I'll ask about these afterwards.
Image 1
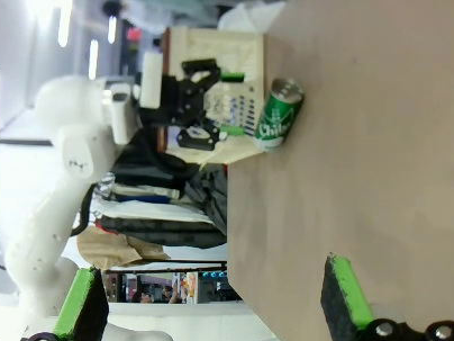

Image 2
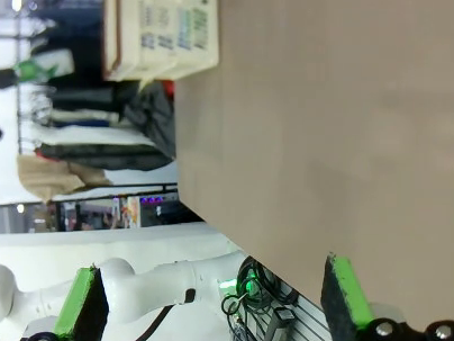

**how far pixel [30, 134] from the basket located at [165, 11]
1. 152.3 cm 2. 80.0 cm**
1

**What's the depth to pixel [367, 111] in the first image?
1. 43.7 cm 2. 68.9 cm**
1

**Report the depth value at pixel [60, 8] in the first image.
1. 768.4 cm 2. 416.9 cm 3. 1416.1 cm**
2

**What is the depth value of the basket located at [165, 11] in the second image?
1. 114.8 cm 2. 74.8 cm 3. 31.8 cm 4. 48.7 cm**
2

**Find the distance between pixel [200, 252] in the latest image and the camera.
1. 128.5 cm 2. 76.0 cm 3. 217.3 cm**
3

